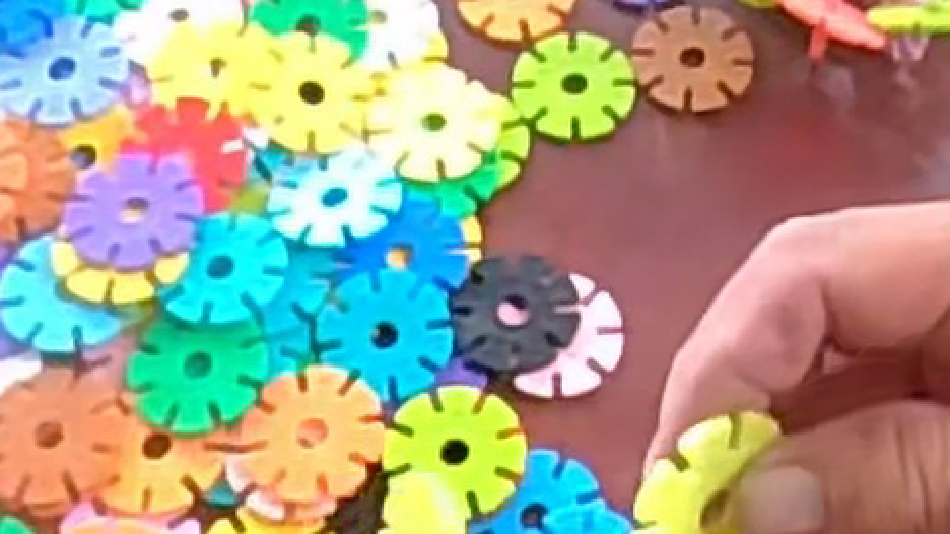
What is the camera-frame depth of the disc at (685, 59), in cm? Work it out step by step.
Edges: (631, 57), (755, 57)
Actual size parallel to the image plane ≈ 3.3 cm
Size in the image = 755 − 631 = 124 px
Focal length ≈ 1590 px
Distance from the camera = focal length × actual size ÷ size in the image = 1590 × 3.3 ÷ 124 = 42.3 cm
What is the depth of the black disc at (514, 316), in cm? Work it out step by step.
Edges: (451, 316), (579, 316)
Actual size parallel to the image plane ≈ 3.1 cm
Size in the image = 579 − 451 = 128 px
Distance from the camera = focal length × actual size ÷ size in the image = 1590 × 3.1 ÷ 128 = 38.5 cm
